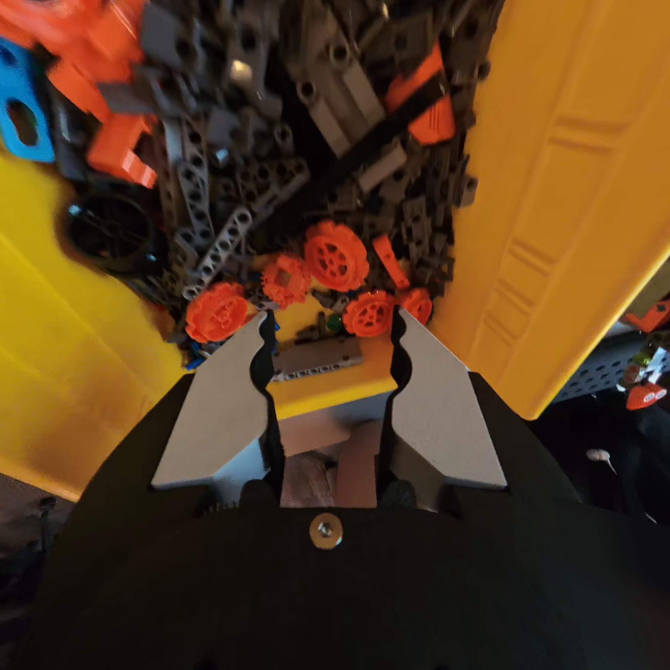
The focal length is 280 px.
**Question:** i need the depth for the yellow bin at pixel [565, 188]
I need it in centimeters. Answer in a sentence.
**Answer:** From the viewpoint of this photo, the yellow bin at pixel [565, 188] is 10.8 centimeters away.

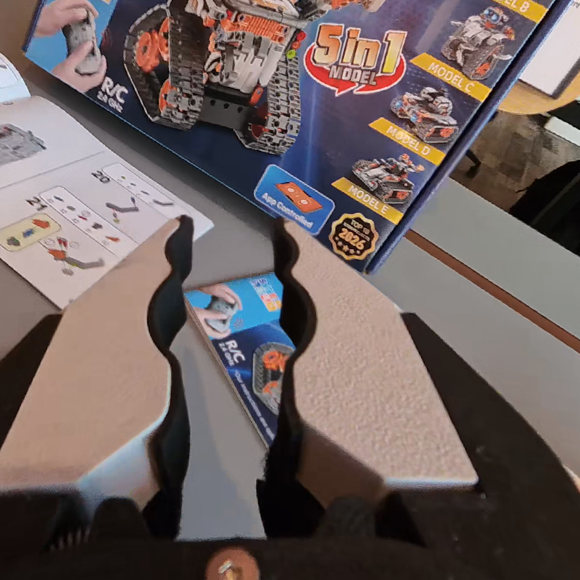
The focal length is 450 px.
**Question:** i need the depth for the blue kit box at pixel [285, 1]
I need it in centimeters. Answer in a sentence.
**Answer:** From the viewpoint of this photo, the blue kit box at pixel [285, 1] is 27.8 centimeters away.

